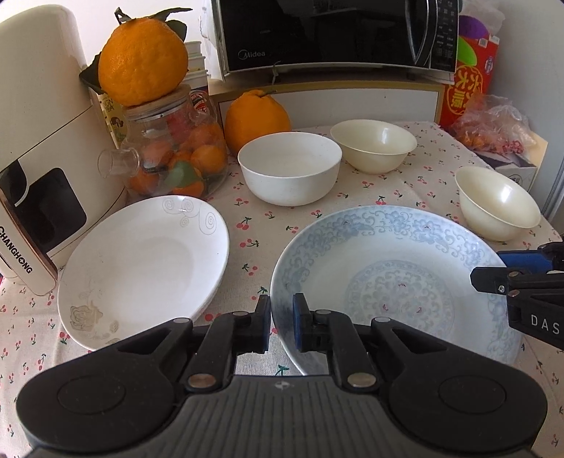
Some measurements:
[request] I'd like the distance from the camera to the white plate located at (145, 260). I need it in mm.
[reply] About 234 mm.
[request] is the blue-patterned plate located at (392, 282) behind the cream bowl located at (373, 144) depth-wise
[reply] No.
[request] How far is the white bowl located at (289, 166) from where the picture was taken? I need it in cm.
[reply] About 31.5 cm.
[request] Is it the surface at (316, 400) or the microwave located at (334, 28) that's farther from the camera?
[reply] The microwave located at (334, 28).
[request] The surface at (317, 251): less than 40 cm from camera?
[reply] Yes.
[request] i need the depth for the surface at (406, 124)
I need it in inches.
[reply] About 17.9 in.
